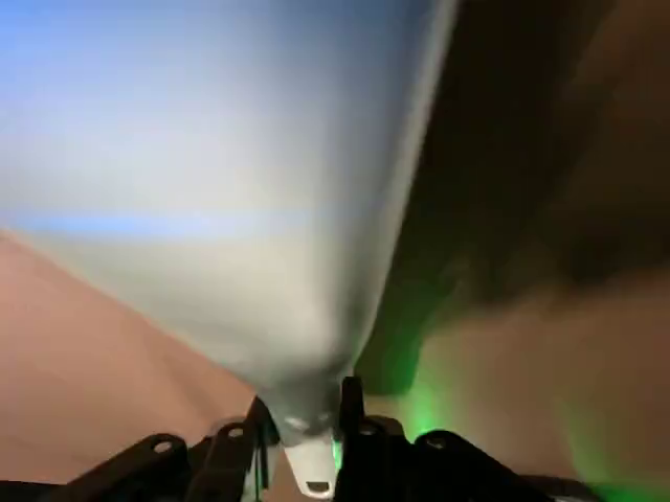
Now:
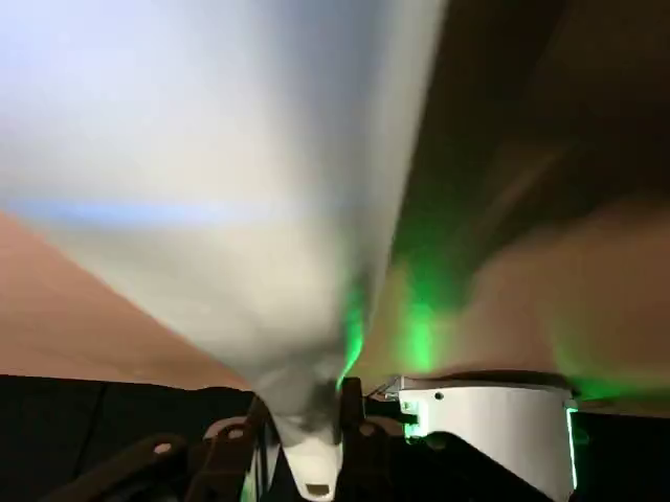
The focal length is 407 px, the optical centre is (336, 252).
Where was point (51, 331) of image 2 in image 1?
[32, 420]
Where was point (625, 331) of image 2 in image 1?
[633, 423]
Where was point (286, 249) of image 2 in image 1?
[257, 317]
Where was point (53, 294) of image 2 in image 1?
[39, 375]
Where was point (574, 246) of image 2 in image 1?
[550, 321]
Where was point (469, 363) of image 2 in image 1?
hidden
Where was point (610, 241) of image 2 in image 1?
[585, 315]
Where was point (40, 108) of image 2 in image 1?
[44, 185]
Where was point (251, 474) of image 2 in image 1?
on the gripper
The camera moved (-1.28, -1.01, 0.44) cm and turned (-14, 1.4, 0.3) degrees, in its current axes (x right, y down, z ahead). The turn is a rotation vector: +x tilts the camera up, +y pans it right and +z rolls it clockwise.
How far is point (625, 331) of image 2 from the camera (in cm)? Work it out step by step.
Match in image 1: (633, 423)
Lens distortion: small
With the camera's turn undone = (633, 423) rotated by (14, -1.4, -0.3) degrees = (600, 312)
Parallax in x = 600 - 625 = -25 px
Pixels from centre = 600 - 336 = 264 px
Depth = (focal length × move right - pixels from centre × move ahead) / parallax = (407 × (-1.28) - 264 × 0.44) / (-25) = (-520.96 - 116.16) / (-25) = -637.12 / (-25) = 25.5 cm
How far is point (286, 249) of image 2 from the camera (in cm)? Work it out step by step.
Match in image 1: (257, 317)
Lens distortion: small
With the camera's turn undone = (257, 317) rotated by (14, -1.4, -0.3) degrees = (247, 217)
Parallax in x = 247 - 286 = -39 px
Pixels from centre = 247 - 336 = -89 px
Depth = (focal length × move right - pixels from centre × move ahead) / parallax = (407 × (-1.28) - (-89) × 0.44) / (-39) = (-520.96 - (-39.16)) / (-39) = -481.8 / (-39) = 12.4 cm
